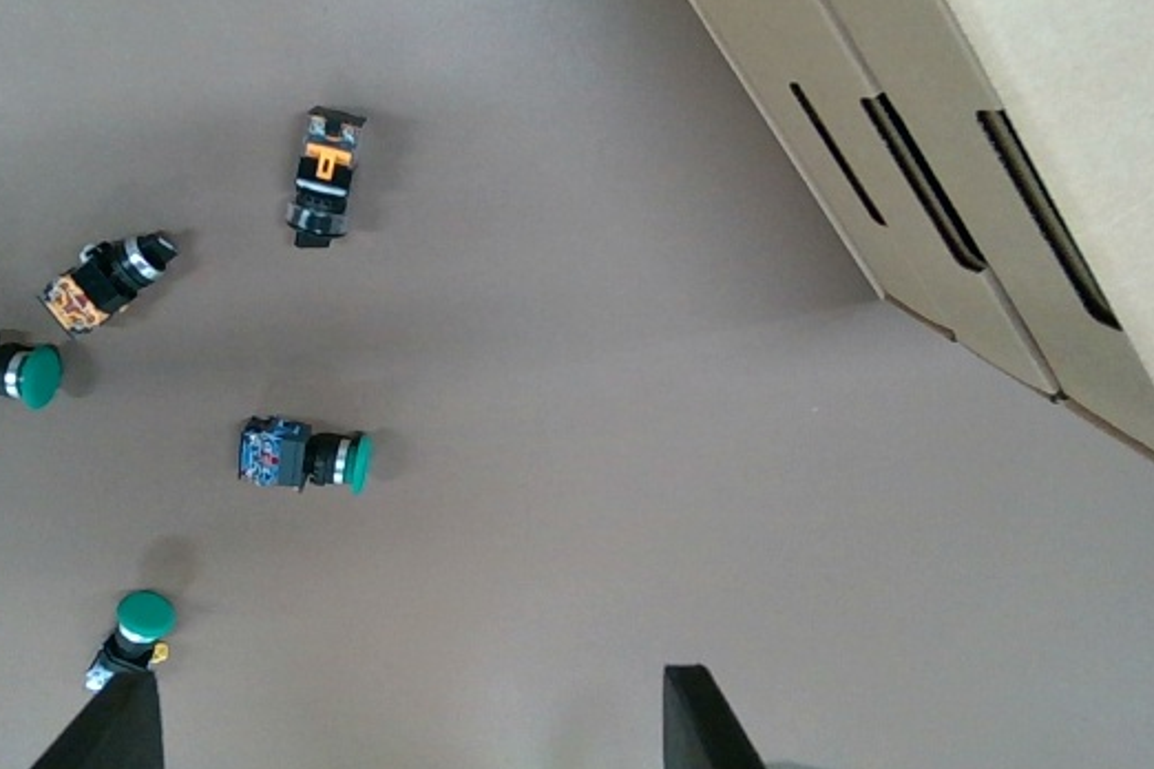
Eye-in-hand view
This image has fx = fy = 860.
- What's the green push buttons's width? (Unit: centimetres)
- about 4.0 cm
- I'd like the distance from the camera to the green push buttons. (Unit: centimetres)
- about 53.2 cm
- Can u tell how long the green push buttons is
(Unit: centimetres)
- about 8.1 cm
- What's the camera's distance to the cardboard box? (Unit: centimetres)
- about 24.9 cm
